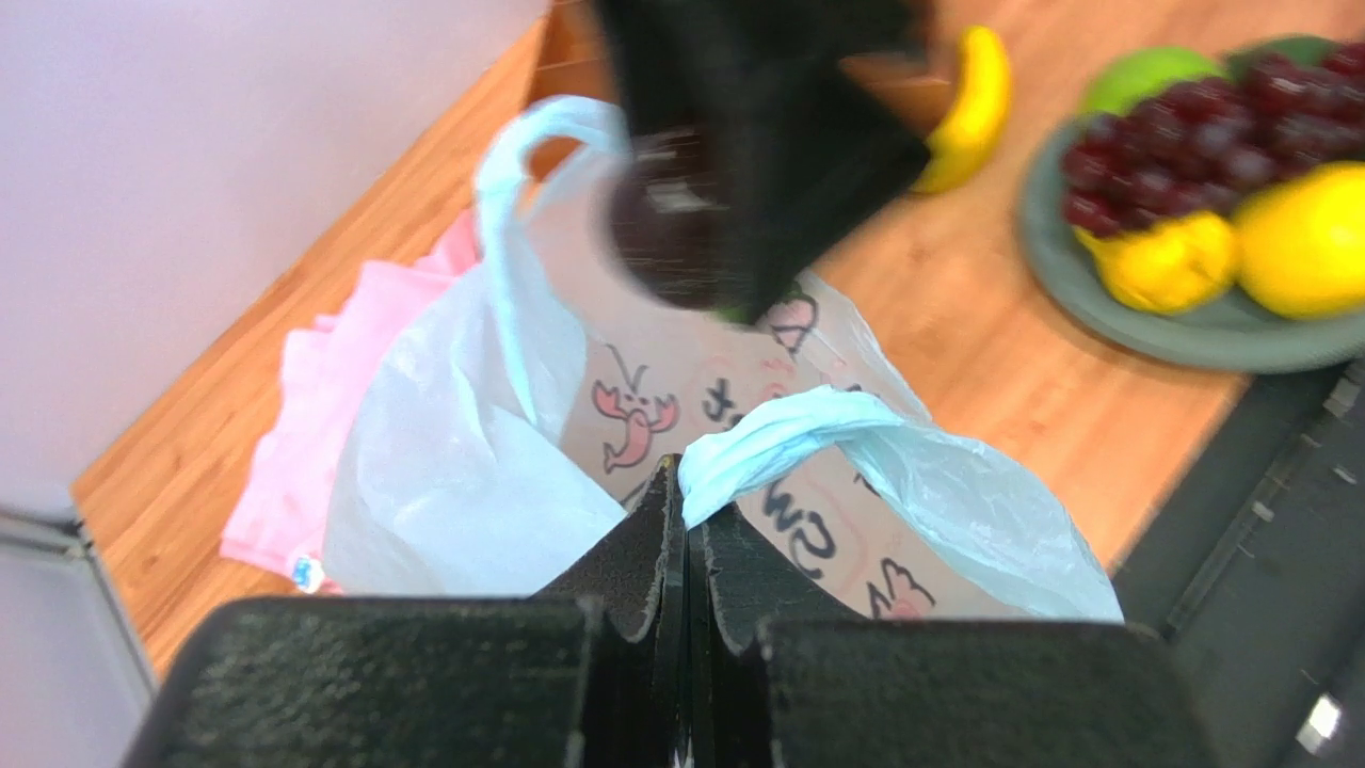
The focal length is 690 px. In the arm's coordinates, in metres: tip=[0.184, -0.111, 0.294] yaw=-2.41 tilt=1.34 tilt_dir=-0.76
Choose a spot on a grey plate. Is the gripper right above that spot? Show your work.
Grey plate: at (1230, 337)
Where the gripper would land: (840, 637)
Error right in the image ≈ 0.231 m
Error up in the image ≈ 0.151 m
Image right, in the arm's axes = (cos(yaw), sin(yaw)) = (cos(-2.41), sin(-2.41)) = (-0.744, -0.668)
Image up, in the arm's axes = (-sin(yaw), cos(yaw)) = (0.668, -0.744)
Move = error right * image right + error up * image up = 0.231 * (-0.744, -0.668) + 0.151 * (0.668, -0.744) = (-0.071, -0.267) m
Target = tip + move = (0.184, -0.111) + (-0.071, -0.267) = (0.113, -0.378) m
Distance to move = sqrt((-0.071)^2 + (-0.267)^2) = 0.276 m
Lined up (within 0.02 m)? 0.276 >= 0.02, so no
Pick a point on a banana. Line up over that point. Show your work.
Banana: at (964, 137)
Where the gripper would land: (840, 637)
Error right in the image ≈ 0.115 m
Error up in the image ≈ 0.320 m
Image right, in the arm's axes = (cos(yaw), sin(yaw)) = (cos(-2.41), sin(-2.41)) = (-0.744, -0.668)
Image up, in the arm's axes = (-sin(yaw), cos(yaw)) = (0.668, -0.744)
Move = error right * image right + error up * image up = 0.115 * (-0.744, -0.668) + 0.320 * (0.668, -0.744) = (0.128, -0.315) m
Target = tip + move = (0.184, -0.111) + (0.128, -0.315) = (0.312, -0.426) m
Distance to move = sqrt(0.128^2 + (-0.315)^2) = 0.340 m
Lined up already (within 0.02 m)? 0.340 >= 0.02, so no
